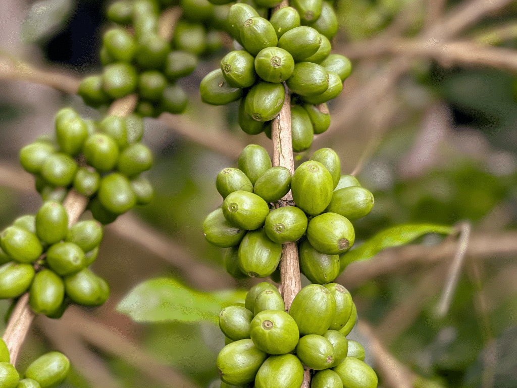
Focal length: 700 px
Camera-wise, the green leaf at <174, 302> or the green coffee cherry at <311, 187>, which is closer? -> the green coffee cherry
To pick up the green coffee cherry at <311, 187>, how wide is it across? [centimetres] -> 1.2 centimeters
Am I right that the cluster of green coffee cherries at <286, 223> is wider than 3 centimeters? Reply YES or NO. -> YES
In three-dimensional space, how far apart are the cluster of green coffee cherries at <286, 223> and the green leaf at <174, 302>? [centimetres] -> 7.5 centimeters
